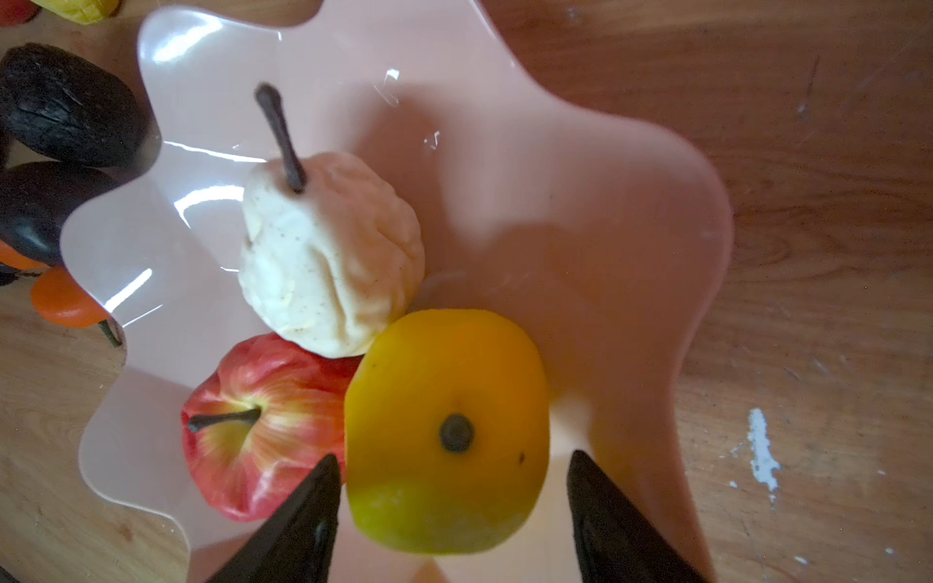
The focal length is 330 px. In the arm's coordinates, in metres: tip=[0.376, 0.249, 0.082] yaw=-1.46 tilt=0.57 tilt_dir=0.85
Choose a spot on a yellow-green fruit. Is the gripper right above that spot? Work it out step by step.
Yellow-green fruit: at (443, 404)
Going straight down, the gripper lands at: (451, 468)
Gap right in the image ≈ 0.007 m, after correcting for the viewing angle (in raw pixels, the point is left of the landing spot)
Gap up in the image ≈ 0.027 m
Image right, in the arm's axes = (cos(yaw), sin(yaw)) = (cos(-1.46), sin(-1.46)) = (0.111, -0.994)
Image up, in the arm's axes = (-sin(yaw), cos(yaw)) = (0.994, 0.111)
Move = gap right · image right + gap up · image up = 0.007 · (0.111, -0.994) + 0.027 · (0.994, 0.111) = (0.028, -0.004) m
Goal = tip + move = (0.376, 0.249) + (0.028, -0.004) = (0.404, 0.245) m
Length of the move = √(0.028² + (-0.004)²) = 0.028 m
Lined up (within 0.02 m)? 0.028 ≥ 0.02, so no
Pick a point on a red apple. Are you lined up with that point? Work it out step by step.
Red apple: at (263, 428)
Going straight down, the gripper lands at: (451, 468)
Gap right in the image ≈ -0.063 m
Gap up in the image ≈ 0.005 m
Image right, in the arm's axes = (cos(yaw), sin(yaw)) = (cos(-1.46), sin(-1.46)) = (0.111, -0.994)
Image up, in the arm's axes = (-sin(yaw), cos(yaw)) = (0.994, 0.111)
Move = gap right · image right + gap up · image up = -0.063 · (0.111, -0.994) + 0.005 · (0.994, 0.111) = (-0.002, 0.063) m
Goal = tip + move = (0.376, 0.249) + (-0.002, 0.063) = (0.374, 0.312) m
Length of the move = √((-0.002)² + 0.063²) = 0.063 m
Lined up (within 0.02 m)? 0.063 ≥ 0.02, so no
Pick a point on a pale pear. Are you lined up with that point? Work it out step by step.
Pale pear: at (329, 253)
Going straight down, the gripper lands at: (451, 468)
Gap right in the image ≈ -0.029 m
Gap up in the image ≈ 0.059 m
Image right, in the arm's axes = (cos(yaw), sin(yaw)) = (cos(-1.46), sin(-1.46)) = (0.111, -0.994)
Image up, in the arm's axes = (-sin(yaw), cos(yaw)) = (0.994, 0.111)
Move = gap right · image right + gap up · image up = -0.029 · (0.111, -0.994) + 0.059 · (0.994, 0.111) = (0.055, 0.035) m
Goal = tip + move = (0.376, 0.249) + (0.055, 0.035) = (0.431, 0.284) m
Length of the move = √(0.055² + 0.035²) = 0.065 m
Lined up (within 0.02 m)? 0.065 ≥ 0.02, so no
